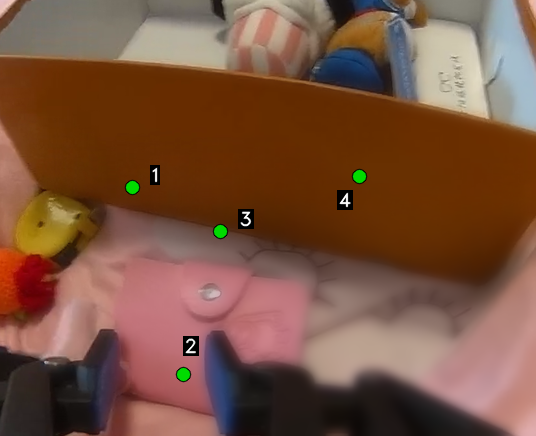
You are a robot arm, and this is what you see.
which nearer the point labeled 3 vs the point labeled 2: the point labeled 2
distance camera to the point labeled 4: 0.220 m
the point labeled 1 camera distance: 0.274 m
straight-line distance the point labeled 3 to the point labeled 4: 0.098 m
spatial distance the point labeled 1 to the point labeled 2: 0.111 m
